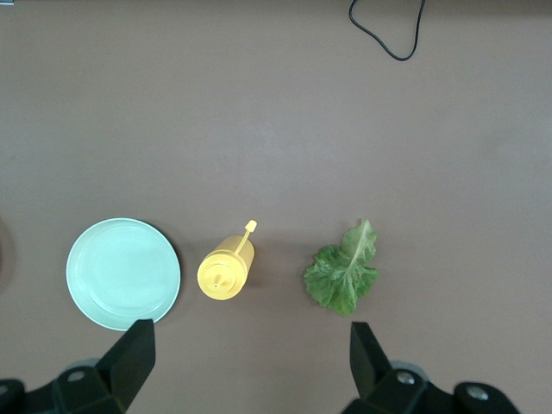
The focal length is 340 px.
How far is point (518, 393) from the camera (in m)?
0.61
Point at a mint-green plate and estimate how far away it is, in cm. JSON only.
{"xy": [123, 267], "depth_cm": 59.0}
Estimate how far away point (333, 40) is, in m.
0.57
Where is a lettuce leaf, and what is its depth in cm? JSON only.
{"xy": [340, 278], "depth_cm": 57.9}
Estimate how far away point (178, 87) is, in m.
0.57
